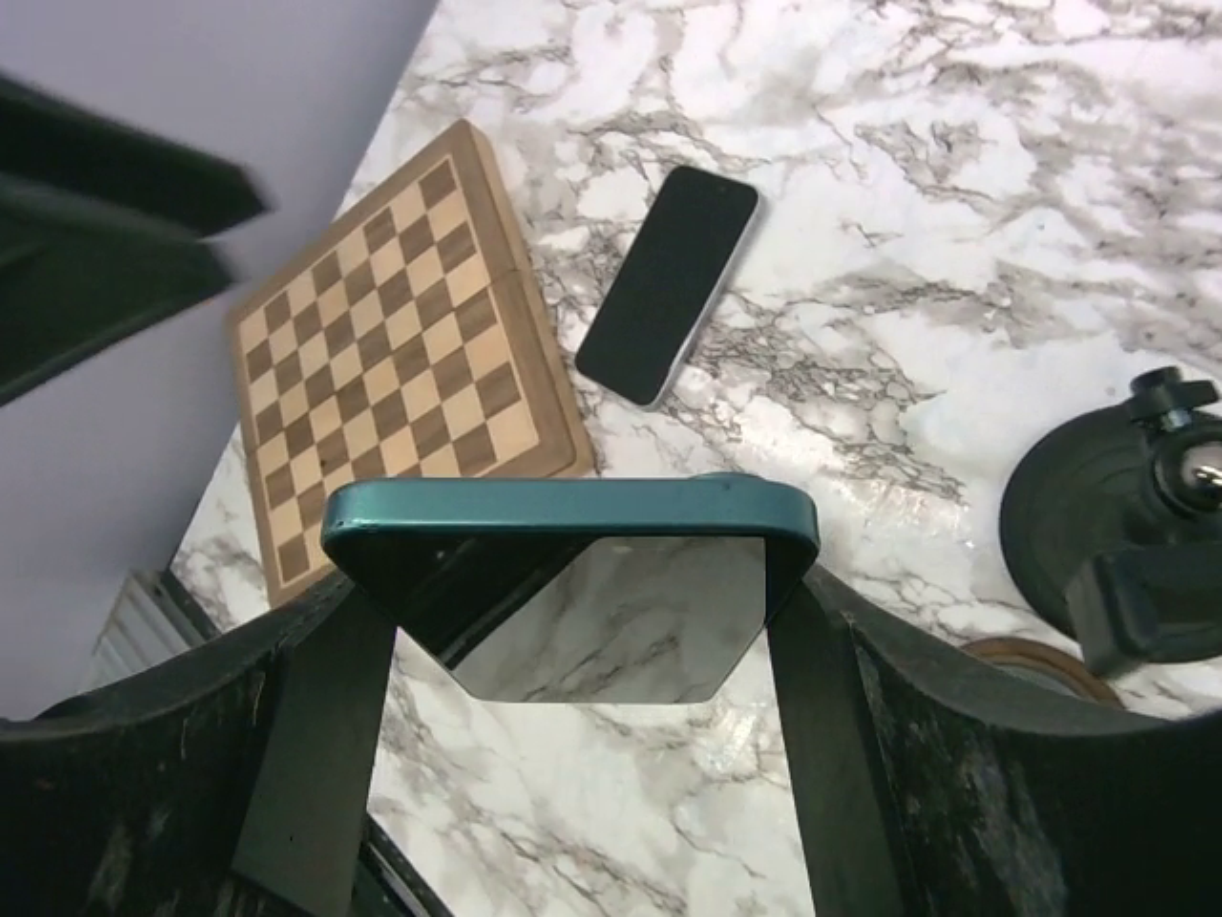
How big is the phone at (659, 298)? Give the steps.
Real size: about 14.4 cm
Edges: (612, 391), (721, 179)
Size in pixels = sqrt((721 - 612)^2 + (391 - 179)^2) = 238 px
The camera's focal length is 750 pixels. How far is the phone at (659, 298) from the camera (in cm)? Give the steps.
Depth = focal length * real size / size in pixels = 750 * 14.4 / 238 = 45.4 cm
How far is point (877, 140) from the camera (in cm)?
41.8
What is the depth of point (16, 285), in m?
0.154
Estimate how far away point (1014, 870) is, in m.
0.060
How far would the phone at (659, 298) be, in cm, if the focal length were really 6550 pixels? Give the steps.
Depth = focal length * real size / size in pixels = 6550 * 14.4 / 238 = 396.3 cm
